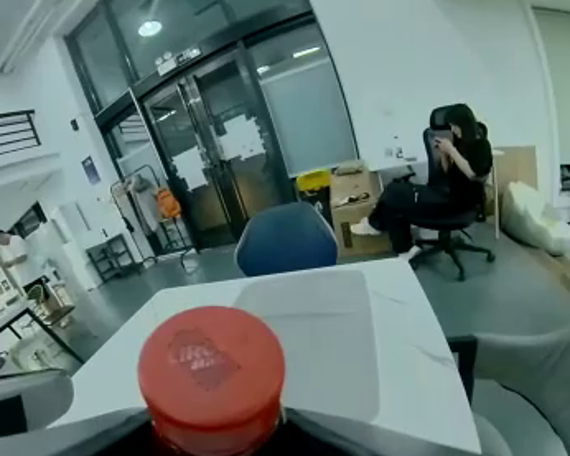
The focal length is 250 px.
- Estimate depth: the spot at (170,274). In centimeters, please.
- 313.2 centimeters
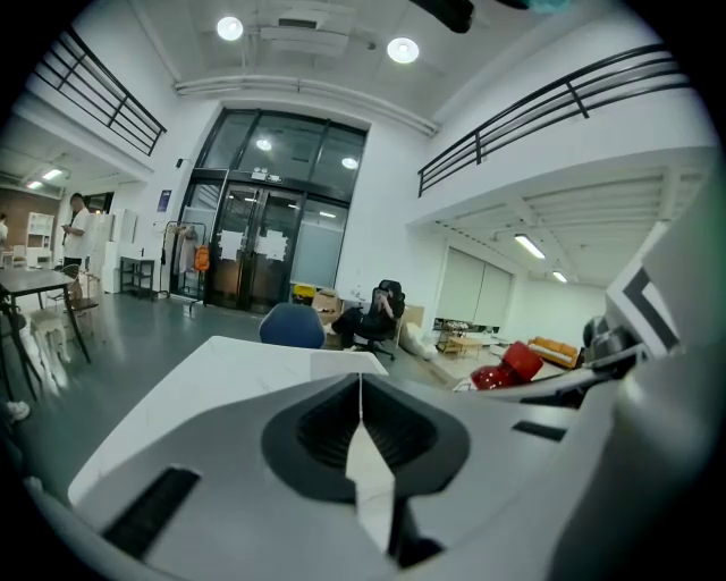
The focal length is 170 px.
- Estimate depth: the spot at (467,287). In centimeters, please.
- 411.2 centimeters
